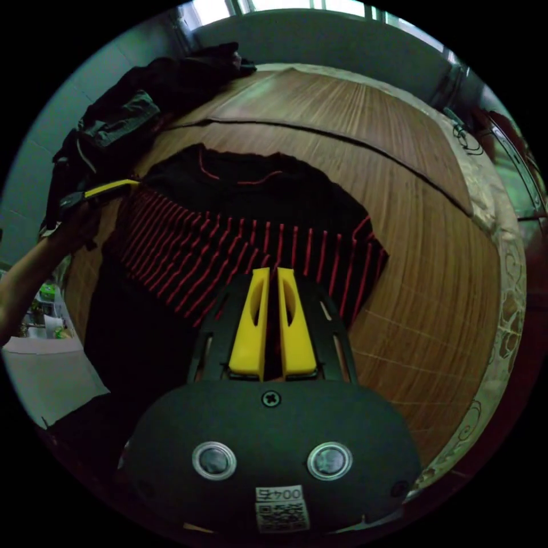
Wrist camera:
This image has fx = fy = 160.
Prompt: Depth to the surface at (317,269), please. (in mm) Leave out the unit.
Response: 188

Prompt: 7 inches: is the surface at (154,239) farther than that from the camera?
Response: yes

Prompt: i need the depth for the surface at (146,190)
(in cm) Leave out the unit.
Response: 24

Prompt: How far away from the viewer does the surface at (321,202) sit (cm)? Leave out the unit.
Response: 20

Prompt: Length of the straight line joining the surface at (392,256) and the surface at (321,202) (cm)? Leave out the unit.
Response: 13

